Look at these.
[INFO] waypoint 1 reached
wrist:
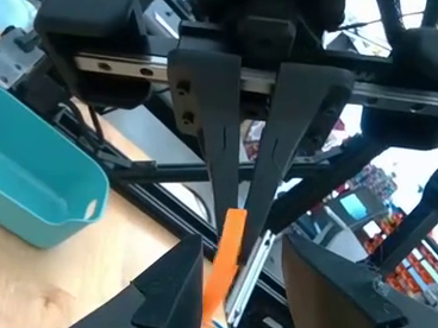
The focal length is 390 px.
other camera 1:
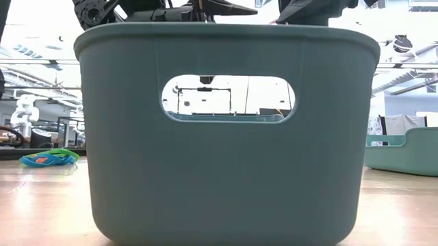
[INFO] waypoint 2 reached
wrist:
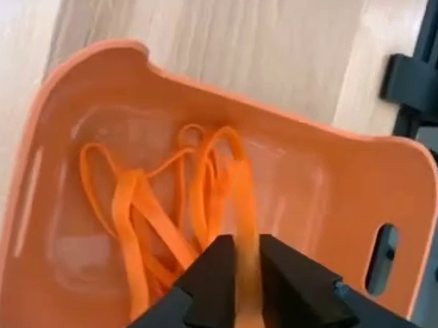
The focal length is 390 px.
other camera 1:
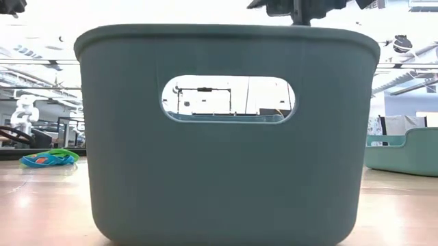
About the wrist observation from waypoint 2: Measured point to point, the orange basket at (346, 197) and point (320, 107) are 0.048 m apart.
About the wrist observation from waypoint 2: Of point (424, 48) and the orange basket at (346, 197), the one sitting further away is point (424, 48).
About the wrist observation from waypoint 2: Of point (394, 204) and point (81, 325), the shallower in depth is point (81, 325).
